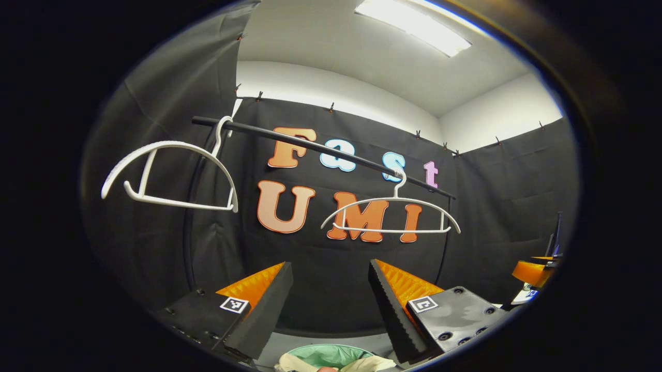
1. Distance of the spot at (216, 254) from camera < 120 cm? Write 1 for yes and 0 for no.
1
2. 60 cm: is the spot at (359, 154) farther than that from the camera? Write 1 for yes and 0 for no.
1
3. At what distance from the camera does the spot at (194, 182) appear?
22.5 cm
